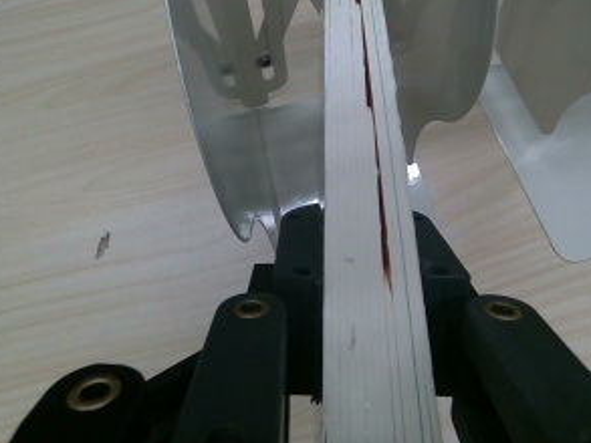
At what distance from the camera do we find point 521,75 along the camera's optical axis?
0.792 feet

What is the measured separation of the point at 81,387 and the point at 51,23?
13.23 inches

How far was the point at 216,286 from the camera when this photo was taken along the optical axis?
0.235 meters

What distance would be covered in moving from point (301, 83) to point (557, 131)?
0.161m

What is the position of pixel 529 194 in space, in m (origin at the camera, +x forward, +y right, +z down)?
(0.242, 0.133, -0.016)

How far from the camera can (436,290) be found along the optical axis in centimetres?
8.2

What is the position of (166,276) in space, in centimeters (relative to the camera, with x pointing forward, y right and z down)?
(24.0, -6.9, 3.0)

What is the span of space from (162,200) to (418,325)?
210mm

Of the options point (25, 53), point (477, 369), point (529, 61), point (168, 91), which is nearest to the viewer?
point (477, 369)

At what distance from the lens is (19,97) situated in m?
0.294

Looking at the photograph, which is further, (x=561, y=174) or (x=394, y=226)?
(x=561, y=174)

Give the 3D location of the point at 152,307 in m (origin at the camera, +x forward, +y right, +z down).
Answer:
(0.234, -0.075, 0.045)

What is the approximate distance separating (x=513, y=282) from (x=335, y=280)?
182 mm

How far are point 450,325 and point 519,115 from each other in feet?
0.746

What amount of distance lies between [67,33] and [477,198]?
297mm

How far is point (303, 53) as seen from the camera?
11.51 inches

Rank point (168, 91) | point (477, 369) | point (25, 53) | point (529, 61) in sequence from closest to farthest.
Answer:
point (477, 369) < point (529, 61) < point (168, 91) < point (25, 53)

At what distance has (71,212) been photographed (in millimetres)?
259

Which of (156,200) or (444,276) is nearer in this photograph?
(444,276)

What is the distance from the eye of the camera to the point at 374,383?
6.9 centimetres

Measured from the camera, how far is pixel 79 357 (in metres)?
0.226

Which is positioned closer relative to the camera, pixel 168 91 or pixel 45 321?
pixel 45 321

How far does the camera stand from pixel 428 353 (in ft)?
0.236
